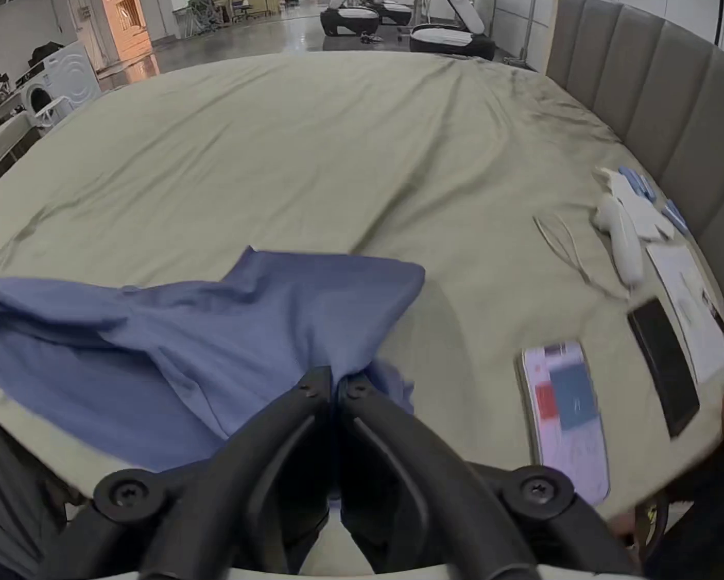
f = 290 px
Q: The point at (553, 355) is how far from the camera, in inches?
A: I'd estimate 8.7 in.
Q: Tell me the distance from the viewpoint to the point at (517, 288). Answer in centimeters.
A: 26.3 cm from the camera.
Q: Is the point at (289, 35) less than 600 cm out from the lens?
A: yes
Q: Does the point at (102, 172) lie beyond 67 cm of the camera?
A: no
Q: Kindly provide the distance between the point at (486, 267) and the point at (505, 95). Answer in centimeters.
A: Just about 55.5 cm.
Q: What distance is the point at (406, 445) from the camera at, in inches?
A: It's 2.8 in away.
